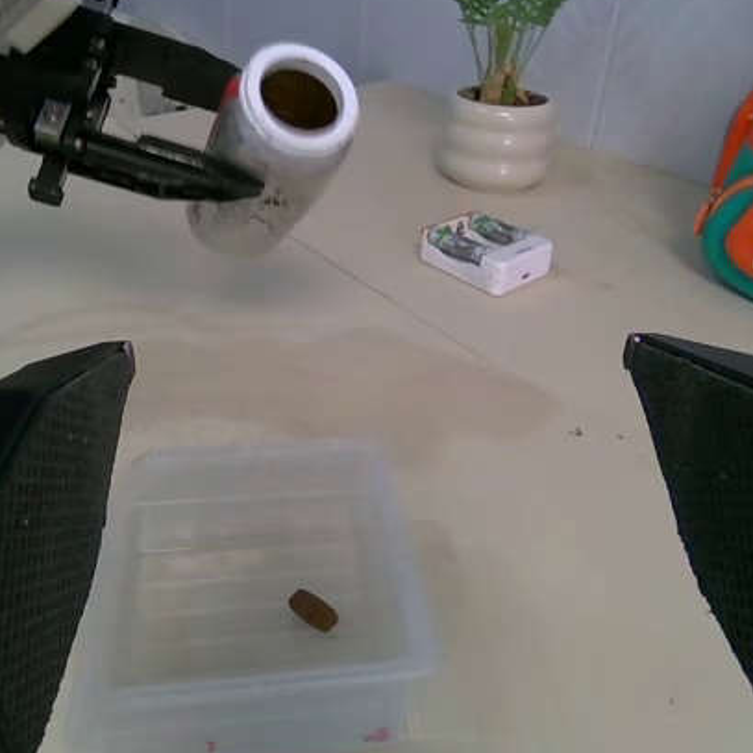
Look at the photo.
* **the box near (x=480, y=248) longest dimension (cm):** 8.6
